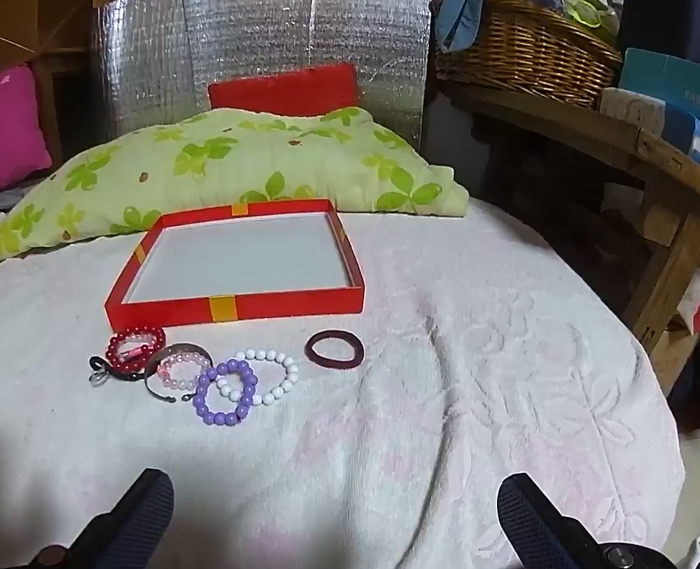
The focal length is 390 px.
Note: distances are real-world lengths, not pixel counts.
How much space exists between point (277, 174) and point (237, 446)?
0.45 meters

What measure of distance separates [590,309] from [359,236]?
1.116ft

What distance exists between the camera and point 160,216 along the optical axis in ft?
1.80

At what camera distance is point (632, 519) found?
218 millimetres

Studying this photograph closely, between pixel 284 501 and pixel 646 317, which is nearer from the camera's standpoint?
pixel 284 501

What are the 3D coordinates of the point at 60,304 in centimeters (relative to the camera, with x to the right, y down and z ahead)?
(-36.4, 0.7, 39.7)

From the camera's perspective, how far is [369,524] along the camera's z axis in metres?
0.21

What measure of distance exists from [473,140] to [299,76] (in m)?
0.56

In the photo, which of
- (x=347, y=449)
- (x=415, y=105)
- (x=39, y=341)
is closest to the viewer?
(x=347, y=449)

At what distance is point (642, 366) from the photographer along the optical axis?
1.195 feet

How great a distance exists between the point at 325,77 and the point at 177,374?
0.96 meters

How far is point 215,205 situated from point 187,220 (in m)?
0.05

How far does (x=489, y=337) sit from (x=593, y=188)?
2.395 ft

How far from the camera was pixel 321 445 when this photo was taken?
0.841ft

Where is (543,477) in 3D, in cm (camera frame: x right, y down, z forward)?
(15.2, 14.0, 24.7)

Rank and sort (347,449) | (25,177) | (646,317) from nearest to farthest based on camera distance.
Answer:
(347,449)
(646,317)
(25,177)

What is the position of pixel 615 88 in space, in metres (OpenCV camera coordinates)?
(0.514, -0.415, 0.569)

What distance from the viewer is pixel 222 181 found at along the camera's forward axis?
0.58 m

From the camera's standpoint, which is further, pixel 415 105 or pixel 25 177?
pixel 415 105

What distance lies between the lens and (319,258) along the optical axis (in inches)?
19.00

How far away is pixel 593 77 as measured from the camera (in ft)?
2.00

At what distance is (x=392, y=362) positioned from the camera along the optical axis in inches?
13.14
